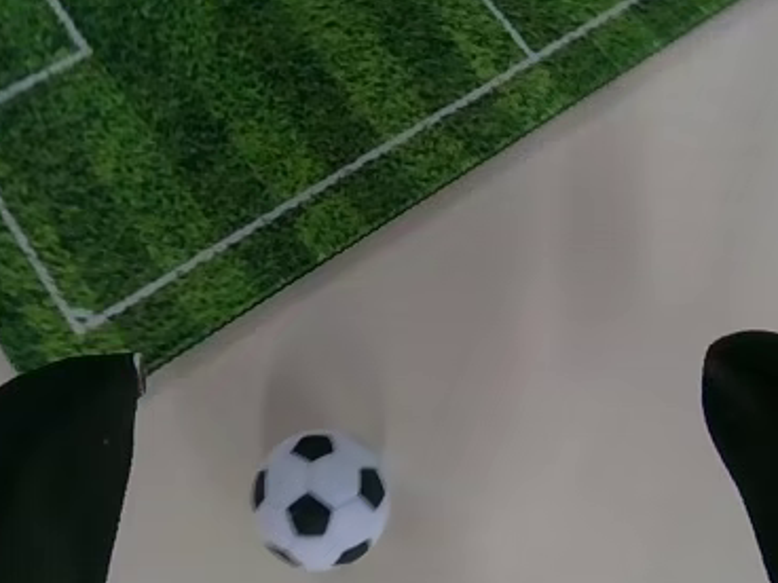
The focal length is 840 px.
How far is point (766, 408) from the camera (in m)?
0.088
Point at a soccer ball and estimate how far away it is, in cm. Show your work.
Pixel: (320, 499)
Opposite edges: (302, 436), (338, 564)
Apparent span = √((338 - 302)² + (564 - 436)²) = 133 px
Actual span ≈ 2.0 cm
Depth = focal length × actual span / apparent span = 840 × 2.0 / 133 = 12.6 cm
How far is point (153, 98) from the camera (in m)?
0.161
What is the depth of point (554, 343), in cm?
15.9
